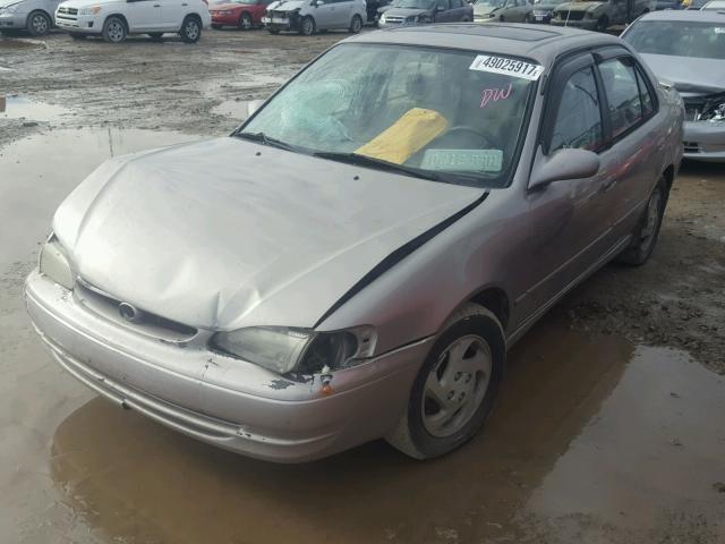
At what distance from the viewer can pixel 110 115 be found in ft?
34.2

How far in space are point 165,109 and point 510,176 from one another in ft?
28.3

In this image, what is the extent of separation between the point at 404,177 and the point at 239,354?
4.27 feet

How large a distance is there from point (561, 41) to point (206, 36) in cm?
2074

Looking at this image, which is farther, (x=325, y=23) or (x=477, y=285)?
(x=325, y=23)

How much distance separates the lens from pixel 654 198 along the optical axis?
17.9 ft

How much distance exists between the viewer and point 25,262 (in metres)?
5.09

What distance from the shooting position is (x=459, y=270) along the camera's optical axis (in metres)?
2.97

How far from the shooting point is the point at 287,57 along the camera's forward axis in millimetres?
18688

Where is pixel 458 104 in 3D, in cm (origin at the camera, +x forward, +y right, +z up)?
(376, 49, 85)

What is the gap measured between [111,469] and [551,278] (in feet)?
7.53

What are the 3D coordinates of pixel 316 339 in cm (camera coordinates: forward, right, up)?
(255, -16, -23)

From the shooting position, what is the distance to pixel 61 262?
10.4ft

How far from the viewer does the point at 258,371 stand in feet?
8.41

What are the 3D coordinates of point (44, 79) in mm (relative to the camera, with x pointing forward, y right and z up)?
(13453, -5809, 3511)

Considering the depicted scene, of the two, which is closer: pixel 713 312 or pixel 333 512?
pixel 333 512

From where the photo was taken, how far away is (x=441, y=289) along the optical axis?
2863 mm

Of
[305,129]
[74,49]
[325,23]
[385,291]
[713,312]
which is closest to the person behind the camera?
[385,291]

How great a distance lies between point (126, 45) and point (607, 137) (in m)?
17.2

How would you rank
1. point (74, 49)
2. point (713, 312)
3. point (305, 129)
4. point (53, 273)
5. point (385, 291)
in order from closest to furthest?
point (385, 291) < point (53, 273) < point (305, 129) < point (713, 312) < point (74, 49)

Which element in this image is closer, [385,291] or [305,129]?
[385,291]

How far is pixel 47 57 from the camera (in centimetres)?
1645

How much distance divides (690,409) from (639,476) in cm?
73
